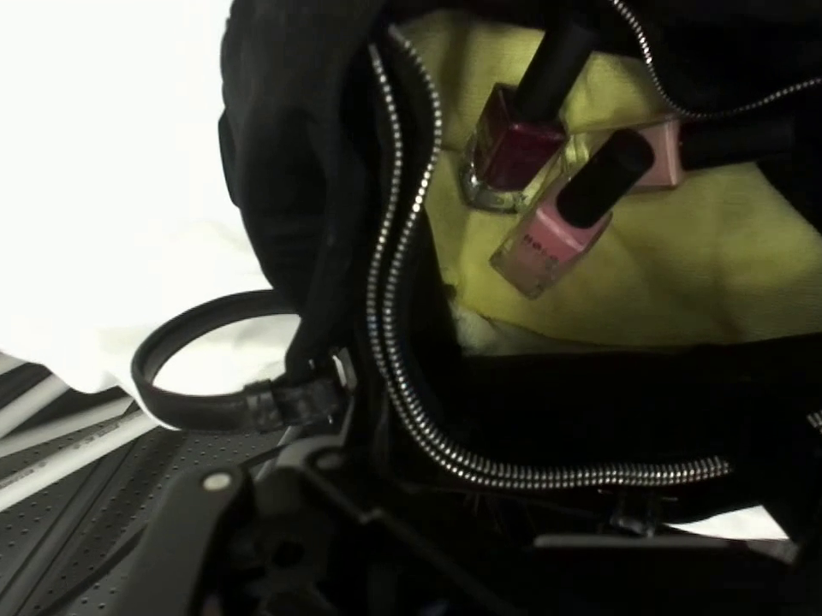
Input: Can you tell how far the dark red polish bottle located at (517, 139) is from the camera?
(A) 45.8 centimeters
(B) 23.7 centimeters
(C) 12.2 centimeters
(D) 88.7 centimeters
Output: (B)
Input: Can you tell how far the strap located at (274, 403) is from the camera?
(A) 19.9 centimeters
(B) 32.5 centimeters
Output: (A)
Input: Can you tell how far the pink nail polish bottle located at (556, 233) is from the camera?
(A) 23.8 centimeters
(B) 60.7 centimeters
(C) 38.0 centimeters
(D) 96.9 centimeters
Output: (A)
